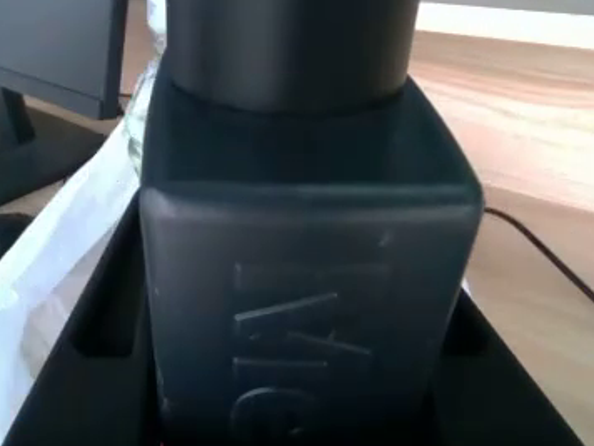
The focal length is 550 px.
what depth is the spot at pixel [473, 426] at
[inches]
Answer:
About 2.9 in.
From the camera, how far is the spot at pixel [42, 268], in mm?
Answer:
About 308 mm.
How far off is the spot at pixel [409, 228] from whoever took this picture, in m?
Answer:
About 0.058 m.
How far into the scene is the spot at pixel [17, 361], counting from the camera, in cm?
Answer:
About 28.6 cm.
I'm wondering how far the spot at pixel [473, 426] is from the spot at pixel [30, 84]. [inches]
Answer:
About 17.5 in.
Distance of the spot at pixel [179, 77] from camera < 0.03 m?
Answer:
No.
